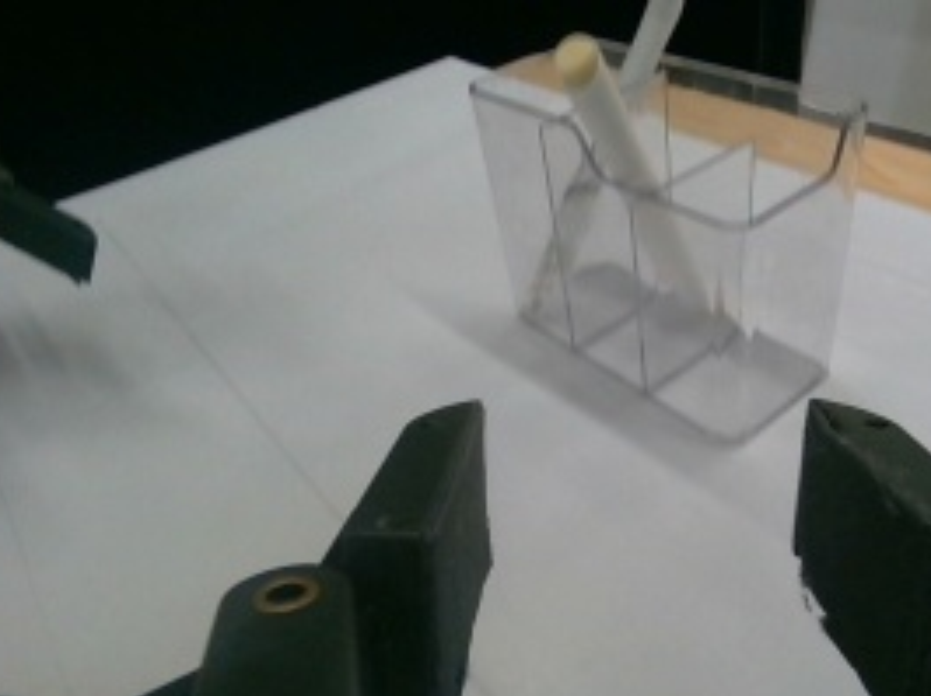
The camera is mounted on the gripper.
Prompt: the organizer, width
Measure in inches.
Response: 5.1 inches

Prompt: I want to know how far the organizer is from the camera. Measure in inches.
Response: 9.1 inches

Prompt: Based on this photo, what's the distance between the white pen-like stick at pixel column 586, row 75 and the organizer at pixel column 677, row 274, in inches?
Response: 2.5 inches

